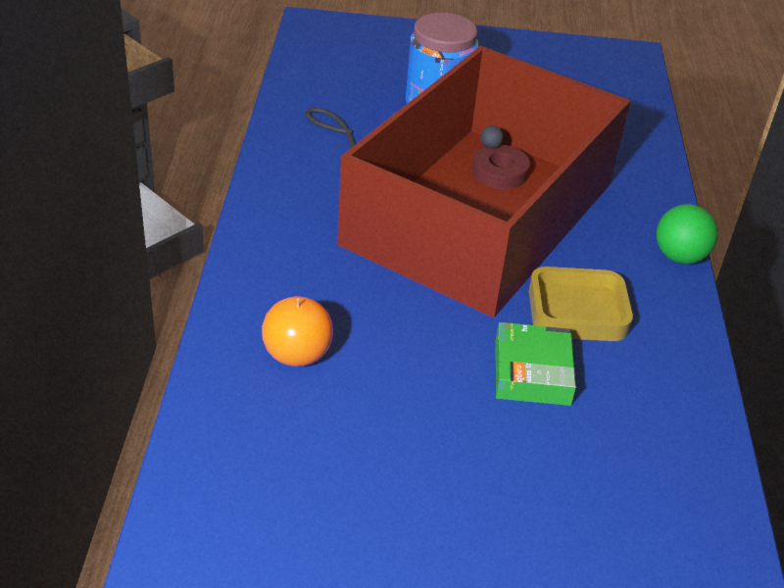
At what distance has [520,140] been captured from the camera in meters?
1.375

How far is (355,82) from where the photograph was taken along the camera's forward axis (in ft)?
4.873

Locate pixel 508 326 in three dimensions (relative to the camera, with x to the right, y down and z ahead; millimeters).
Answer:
(117, 33, 1101)

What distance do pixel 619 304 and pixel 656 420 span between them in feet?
0.514

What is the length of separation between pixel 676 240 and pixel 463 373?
0.301 m

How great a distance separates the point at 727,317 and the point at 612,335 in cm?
79.4

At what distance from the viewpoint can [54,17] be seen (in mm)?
1377

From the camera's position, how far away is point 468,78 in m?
1.333

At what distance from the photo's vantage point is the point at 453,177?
1.329 metres

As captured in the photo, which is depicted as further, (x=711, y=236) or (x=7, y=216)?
(x=7, y=216)

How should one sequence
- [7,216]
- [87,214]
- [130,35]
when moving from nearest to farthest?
[7,216]
[87,214]
[130,35]

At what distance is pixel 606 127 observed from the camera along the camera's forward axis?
1223 millimetres

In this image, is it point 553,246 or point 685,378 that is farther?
point 553,246

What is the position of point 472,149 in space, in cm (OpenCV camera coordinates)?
(10.2, -18.2, 137.8)

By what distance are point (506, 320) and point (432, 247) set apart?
0.109 m

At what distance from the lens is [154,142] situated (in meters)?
2.672

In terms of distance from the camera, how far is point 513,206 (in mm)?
1294
